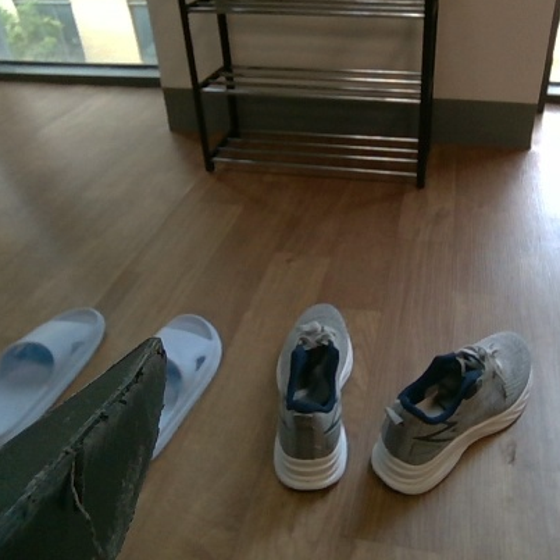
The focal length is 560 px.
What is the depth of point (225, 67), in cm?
133.6
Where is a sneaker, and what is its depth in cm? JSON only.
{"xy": [471, 392], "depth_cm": 62.1}
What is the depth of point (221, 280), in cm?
94.2
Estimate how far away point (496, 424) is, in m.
0.656
